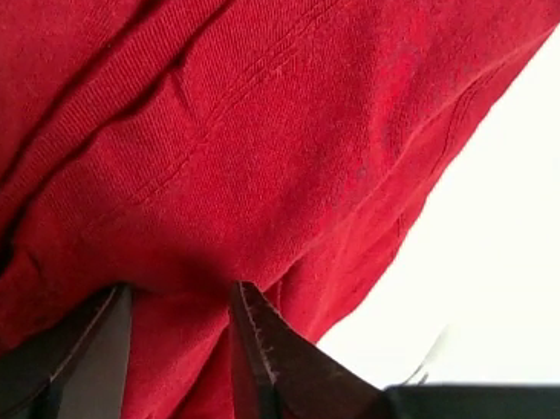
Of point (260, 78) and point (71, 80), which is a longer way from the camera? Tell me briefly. Between point (260, 78) and point (71, 80), the object deeper in the scene is point (260, 78).
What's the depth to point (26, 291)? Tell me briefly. Looking through the camera, point (26, 291) is about 11.6 centimetres away.
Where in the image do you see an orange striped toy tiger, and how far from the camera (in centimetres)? I can't see the orange striped toy tiger here.
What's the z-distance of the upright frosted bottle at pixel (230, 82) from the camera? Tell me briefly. This photo doesn't show any upright frosted bottle.
